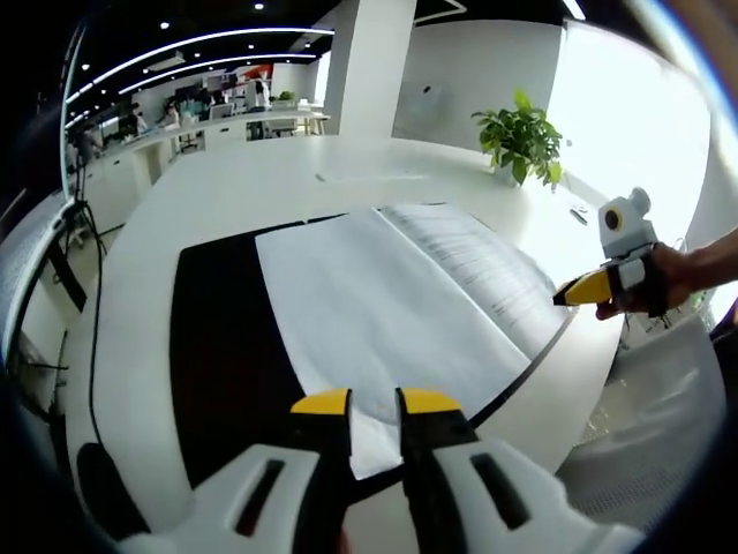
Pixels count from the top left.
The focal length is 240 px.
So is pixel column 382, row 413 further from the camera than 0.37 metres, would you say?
no
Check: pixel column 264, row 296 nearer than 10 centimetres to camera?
no
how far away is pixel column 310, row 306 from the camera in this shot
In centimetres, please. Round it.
approximately 22 centimetres
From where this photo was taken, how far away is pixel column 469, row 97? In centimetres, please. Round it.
approximately 218 centimetres
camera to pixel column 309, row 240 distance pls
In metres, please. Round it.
approximately 0.30 metres
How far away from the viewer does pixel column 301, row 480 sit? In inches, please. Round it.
approximately 2 inches
